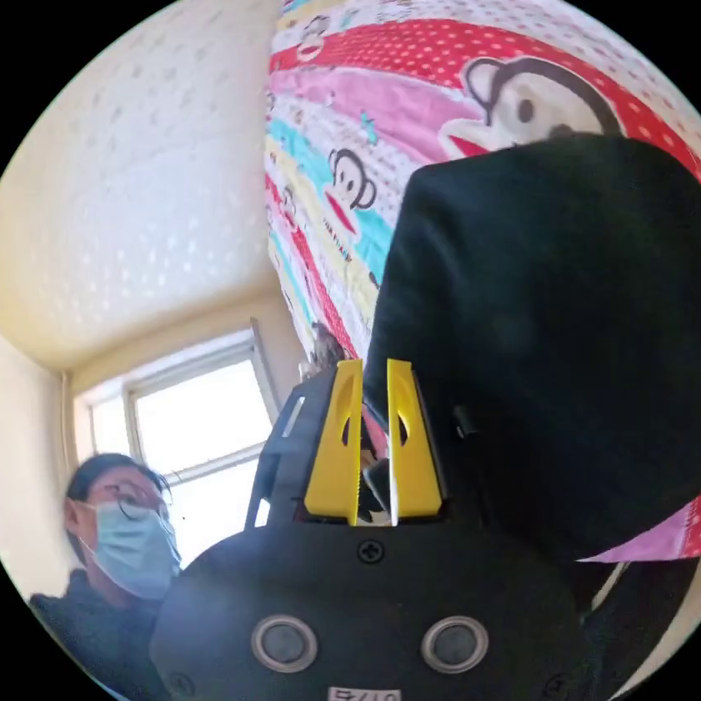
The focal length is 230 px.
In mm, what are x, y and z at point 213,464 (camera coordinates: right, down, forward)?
(-1014, 800, 1413)

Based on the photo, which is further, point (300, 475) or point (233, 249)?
point (233, 249)

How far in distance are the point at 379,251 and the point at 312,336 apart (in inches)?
28.50

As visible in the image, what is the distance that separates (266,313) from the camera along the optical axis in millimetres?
1777

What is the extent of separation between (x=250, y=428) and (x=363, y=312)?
152.8cm

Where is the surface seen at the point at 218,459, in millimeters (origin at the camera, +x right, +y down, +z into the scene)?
(-975, 765, 1434)

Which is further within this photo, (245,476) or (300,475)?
(245,476)

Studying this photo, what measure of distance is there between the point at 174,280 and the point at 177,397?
3.034 feet

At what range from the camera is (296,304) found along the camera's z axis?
3.811ft

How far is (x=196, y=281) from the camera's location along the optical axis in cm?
140.5

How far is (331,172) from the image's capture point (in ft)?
1.353

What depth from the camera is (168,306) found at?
1.442 m

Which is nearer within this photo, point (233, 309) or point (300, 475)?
point (300, 475)

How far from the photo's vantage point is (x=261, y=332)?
169.8 centimetres

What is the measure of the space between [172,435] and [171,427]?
68mm

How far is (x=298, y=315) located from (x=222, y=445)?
116.7 centimetres

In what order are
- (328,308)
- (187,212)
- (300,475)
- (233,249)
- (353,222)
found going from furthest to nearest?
(233,249) → (187,212) → (328,308) → (353,222) → (300,475)

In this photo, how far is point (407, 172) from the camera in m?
0.253

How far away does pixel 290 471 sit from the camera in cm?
6.7

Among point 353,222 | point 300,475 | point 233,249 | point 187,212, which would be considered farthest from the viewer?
point 233,249

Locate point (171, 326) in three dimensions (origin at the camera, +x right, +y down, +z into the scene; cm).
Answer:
(-146.7, -22.8, 160.4)

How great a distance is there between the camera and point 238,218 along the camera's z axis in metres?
1.180

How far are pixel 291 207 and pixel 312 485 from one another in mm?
918
